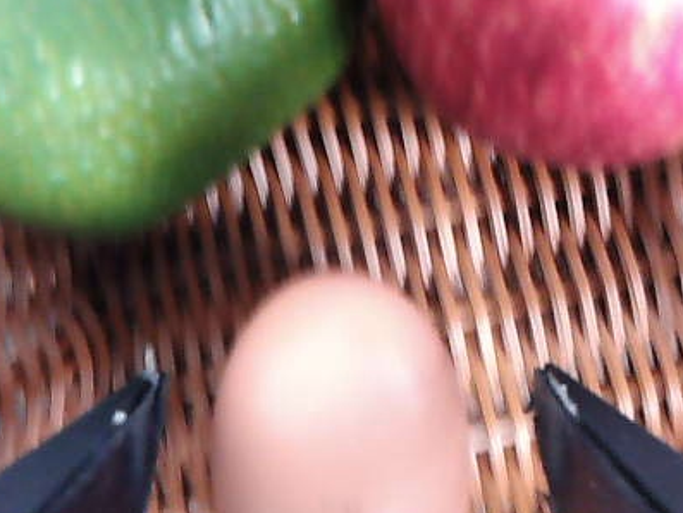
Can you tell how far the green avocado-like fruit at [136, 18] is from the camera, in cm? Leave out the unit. 10.6
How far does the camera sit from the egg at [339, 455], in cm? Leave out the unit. 12.0
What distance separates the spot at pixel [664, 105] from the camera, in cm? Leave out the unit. 10.1
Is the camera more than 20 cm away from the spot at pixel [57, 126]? nope
